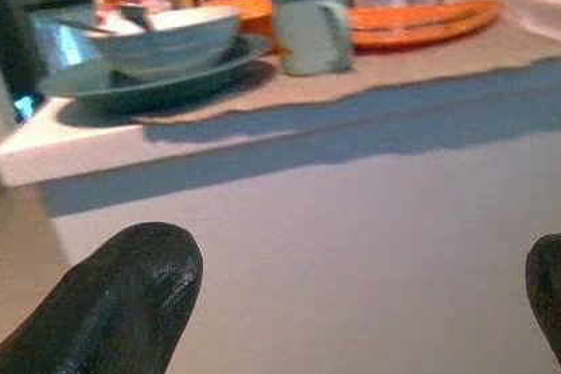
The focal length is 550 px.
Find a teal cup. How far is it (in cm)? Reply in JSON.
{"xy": [311, 28], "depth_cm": 54.6}
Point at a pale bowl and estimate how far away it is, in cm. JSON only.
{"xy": [170, 36], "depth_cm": 51.1}
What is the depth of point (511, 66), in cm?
52.0
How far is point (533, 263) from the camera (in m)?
0.10
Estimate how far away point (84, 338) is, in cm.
6.6
